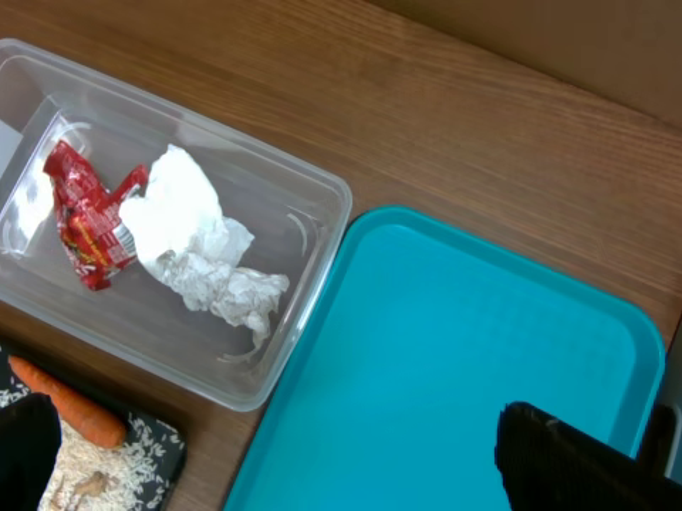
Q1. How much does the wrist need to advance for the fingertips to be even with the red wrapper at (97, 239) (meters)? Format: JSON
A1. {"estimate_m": 0.303}

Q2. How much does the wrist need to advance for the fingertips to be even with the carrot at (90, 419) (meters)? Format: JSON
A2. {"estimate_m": 0.224}

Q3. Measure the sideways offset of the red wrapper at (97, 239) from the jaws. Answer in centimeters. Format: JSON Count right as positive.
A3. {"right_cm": -16.3}

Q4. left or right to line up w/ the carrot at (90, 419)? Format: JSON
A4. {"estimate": "left"}

